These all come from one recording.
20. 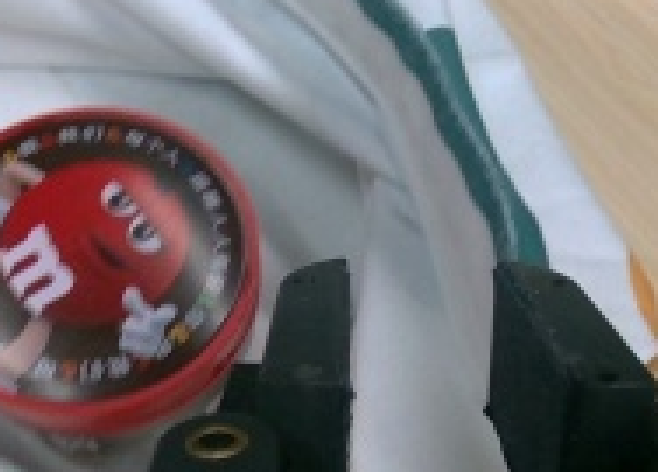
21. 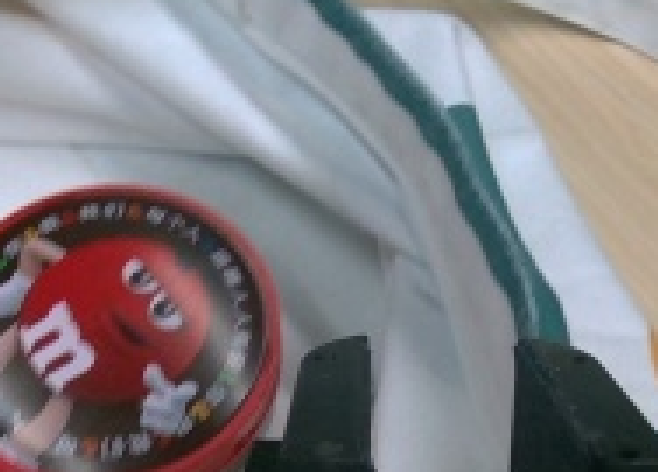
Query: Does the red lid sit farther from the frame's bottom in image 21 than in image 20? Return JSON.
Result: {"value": "no"}
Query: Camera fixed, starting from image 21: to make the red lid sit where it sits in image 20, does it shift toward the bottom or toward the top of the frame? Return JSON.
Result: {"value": "toward the top"}
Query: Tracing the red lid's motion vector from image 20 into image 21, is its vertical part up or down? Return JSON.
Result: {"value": "down"}
